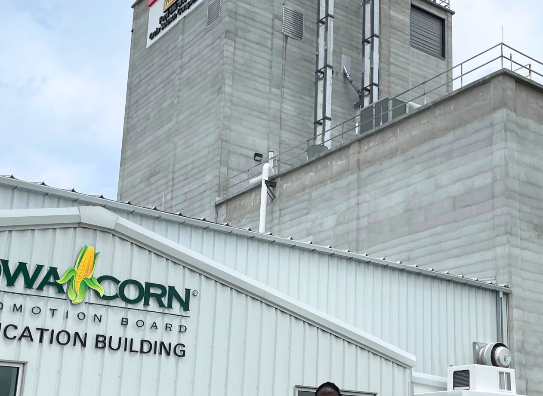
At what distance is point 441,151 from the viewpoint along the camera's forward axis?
26.4m

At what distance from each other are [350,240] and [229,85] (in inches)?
415

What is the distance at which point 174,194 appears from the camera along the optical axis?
127 ft

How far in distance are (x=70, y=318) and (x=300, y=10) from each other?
2835 centimetres

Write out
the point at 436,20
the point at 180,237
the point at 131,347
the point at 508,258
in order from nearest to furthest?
the point at 131,347, the point at 180,237, the point at 508,258, the point at 436,20

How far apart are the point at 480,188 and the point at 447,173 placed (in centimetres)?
158

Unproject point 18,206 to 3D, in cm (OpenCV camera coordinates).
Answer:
(-478, 17, 1624)

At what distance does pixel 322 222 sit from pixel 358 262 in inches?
384

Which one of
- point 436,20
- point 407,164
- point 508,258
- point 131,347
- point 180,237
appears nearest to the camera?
point 131,347

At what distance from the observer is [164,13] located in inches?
1681

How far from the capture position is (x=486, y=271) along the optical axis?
23.8 meters

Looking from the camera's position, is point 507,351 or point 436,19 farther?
point 436,19

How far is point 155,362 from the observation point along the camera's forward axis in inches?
559

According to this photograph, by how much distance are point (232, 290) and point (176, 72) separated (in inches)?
1029

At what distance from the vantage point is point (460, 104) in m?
26.2

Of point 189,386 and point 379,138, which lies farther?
point 379,138

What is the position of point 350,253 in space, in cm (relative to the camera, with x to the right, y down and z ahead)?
(190, 133, 1998)

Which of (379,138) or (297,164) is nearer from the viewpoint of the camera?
(379,138)

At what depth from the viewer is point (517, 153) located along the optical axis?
80.1ft

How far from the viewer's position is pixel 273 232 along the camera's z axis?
32.8 metres

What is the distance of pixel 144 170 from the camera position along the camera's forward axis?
41.6 meters

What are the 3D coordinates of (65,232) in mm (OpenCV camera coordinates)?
(-3413, 583, 14145)

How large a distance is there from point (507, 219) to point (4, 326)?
49.7ft
